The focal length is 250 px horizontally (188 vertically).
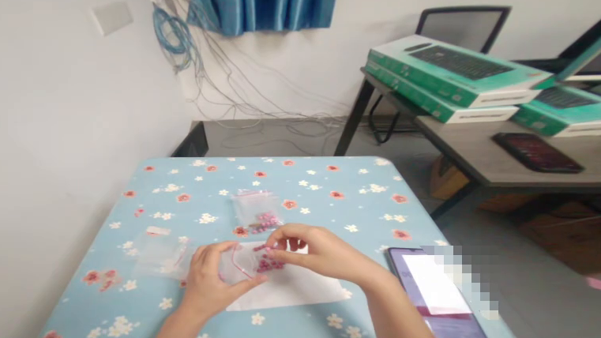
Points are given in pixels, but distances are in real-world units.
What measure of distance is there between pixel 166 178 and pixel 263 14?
57.51 inches

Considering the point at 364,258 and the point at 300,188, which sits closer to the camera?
the point at 364,258

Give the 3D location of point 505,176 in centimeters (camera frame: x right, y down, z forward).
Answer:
(34.3, 2.3, 54.1)

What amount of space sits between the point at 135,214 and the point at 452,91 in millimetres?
810

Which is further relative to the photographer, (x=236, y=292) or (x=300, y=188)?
(x=300, y=188)

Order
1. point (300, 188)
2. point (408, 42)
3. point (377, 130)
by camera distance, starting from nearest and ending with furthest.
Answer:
point (300, 188) < point (408, 42) < point (377, 130)

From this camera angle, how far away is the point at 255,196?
469mm

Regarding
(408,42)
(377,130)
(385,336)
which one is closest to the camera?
(385,336)

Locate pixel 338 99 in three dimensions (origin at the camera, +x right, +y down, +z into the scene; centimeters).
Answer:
(27.0, -71.5, 219.5)

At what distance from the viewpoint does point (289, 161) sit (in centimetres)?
61.7

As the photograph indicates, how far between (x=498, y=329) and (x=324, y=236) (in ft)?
0.88

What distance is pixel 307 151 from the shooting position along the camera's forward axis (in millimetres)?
1750

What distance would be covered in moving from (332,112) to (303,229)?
83.42 inches

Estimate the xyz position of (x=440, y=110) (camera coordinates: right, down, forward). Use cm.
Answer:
(32.3, -18.2, 73.5)

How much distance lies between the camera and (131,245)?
36.6cm

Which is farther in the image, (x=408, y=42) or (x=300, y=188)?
(x=408, y=42)

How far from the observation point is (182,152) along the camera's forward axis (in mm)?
1191

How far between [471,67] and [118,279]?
38.27 inches

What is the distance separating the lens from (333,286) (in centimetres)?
36.8

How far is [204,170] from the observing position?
21.73 inches

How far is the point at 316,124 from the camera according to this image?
7.048 feet

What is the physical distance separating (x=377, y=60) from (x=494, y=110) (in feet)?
1.45

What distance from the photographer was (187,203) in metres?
0.47
